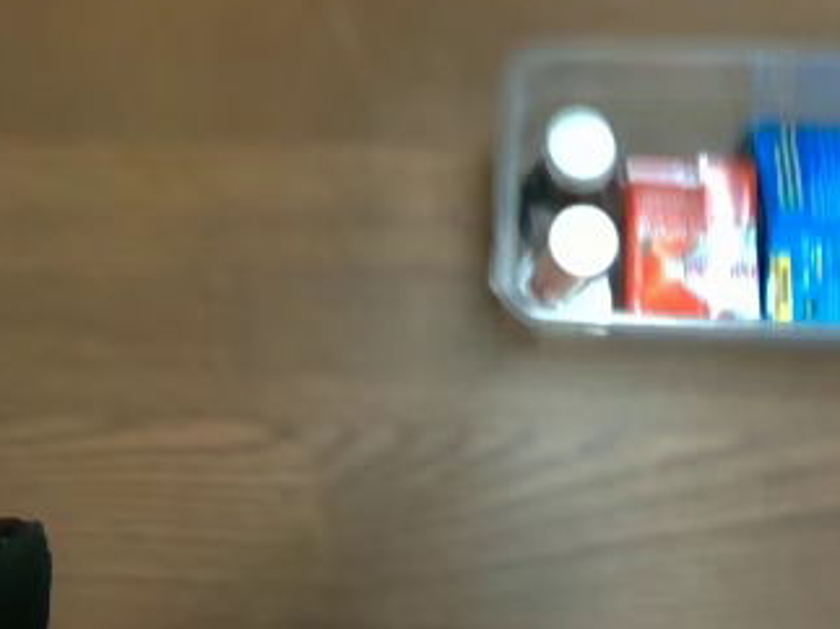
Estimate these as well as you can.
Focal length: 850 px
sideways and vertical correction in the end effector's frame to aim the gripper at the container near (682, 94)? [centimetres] 13.5cm right, 5.4cm down
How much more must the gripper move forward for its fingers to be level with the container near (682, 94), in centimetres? 42.2cm
